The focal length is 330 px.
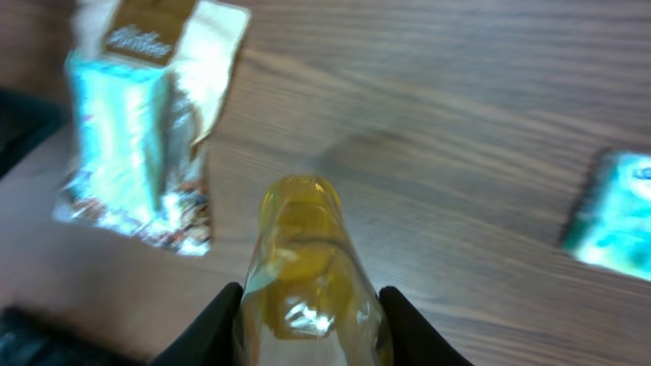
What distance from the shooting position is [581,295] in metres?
0.247

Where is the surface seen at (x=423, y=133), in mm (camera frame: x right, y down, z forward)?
(76, -36, 248)

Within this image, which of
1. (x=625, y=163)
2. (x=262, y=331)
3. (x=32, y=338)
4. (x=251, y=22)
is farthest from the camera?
(x=32, y=338)

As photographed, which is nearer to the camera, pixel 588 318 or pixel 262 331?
pixel 262 331

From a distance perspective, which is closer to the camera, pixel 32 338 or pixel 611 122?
pixel 611 122

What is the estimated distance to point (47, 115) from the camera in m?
0.231

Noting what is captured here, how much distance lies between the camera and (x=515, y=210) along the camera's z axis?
24.5 cm

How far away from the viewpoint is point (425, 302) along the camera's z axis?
281 mm

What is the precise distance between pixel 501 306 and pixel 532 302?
0.022 meters

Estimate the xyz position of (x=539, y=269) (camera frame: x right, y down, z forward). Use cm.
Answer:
(16.7, 6.8, 25.1)

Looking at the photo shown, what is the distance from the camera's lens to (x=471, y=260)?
0.861ft

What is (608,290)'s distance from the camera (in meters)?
0.241

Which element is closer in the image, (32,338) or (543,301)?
(543,301)

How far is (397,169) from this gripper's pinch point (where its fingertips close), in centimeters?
18.1

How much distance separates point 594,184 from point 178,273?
1.210 feet

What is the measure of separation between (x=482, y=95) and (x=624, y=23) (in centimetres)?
8.7

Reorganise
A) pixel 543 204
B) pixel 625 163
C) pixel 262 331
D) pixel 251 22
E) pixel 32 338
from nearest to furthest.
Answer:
pixel 262 331 → pixel 625 163 → pixel 543 204 → pixel 251 22 → pixel 32 338

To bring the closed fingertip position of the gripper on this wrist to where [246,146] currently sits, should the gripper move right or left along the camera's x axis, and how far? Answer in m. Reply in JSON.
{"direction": "left", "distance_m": 0.066}

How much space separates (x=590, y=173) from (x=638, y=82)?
6.2 centimetres

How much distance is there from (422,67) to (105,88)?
0.230m

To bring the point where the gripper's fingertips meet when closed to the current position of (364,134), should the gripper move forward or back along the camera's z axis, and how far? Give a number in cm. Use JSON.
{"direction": "forward", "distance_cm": 16.5}

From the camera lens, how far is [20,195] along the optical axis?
376 millimetres

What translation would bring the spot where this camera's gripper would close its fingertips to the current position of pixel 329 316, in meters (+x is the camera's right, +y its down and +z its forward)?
(0.002, -0.003, -0.018)

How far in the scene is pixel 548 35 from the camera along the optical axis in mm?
213

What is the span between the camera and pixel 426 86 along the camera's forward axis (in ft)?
0.786

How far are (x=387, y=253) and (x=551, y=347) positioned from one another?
0.491 ft

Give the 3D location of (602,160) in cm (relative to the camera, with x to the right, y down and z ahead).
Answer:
(19.0, -1.5, 22.1)
